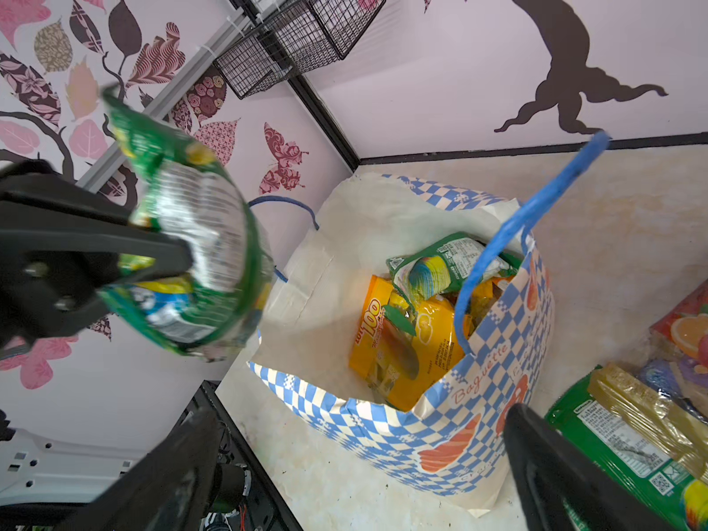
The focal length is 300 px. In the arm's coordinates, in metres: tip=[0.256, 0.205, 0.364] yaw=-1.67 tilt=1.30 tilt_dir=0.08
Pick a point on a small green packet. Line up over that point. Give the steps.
Small green packet: pixel (439, 271)
Going straight down, the gripper lands at: (544, 529)
Error right in the picture: about -0.009 m
Error up in the picture: about 0.209 m
Picture right, in the arm's axes = (cos(yaw), sin(yaw)) = (cos(-1.67), sin(-1.67)) = (-0.099, -0.995)
Picture up, in the arm's axes = (-sin(yaw), cos(yaw)) = (0.995, -0.099)
Move = error right * picture right + error up * picture up = -0.009 * (-0.099, -0.995) + 0.209 * (0.995, -0.099) = (0.209, -0.012) m
Goal = tip + move = (0.256, 0.205) + (0.209, -0.012) = (0.465, 0.193) m
Length of the move = sqrt(0.209^2 + (-0.012)^2) = 0.209 m
Lined up before moving (within 0.02 m)? 0.209 >= 0.02, so no
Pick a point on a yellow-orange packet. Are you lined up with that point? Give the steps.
Yellow-orange packet: pixel (411, 349)
Going straight down, the gripper lands at: (544, 529)
Error right in the picture: about -0.080 m
Error up in the picture: about 0.161 m
Picture right, in the arm's axes = (cos(yaw), sin(yaw)) = (cos(-1.67), sin(-1.67)) = (-0.099, -0.995)
Picture up, in the arm's axes = (-sin(yaw), cos(yaw)) = (0.995, -0.099)
Move = error right * picture right + error up * picture up = -0.080 * (-0.099, -0.995) + 0.161 * (0.995, -0.099) = (0.168, 0.064) m
Goal = tip + move = (0.256, 0.205) + (0.168, 0.064) = (0.424, 0.269) m
Length of the move = sqrt(0.168^2 + 0.064^2) = 0.180 m
Lined up (within 0.02 m)? 0.180 >= 0.02, so no
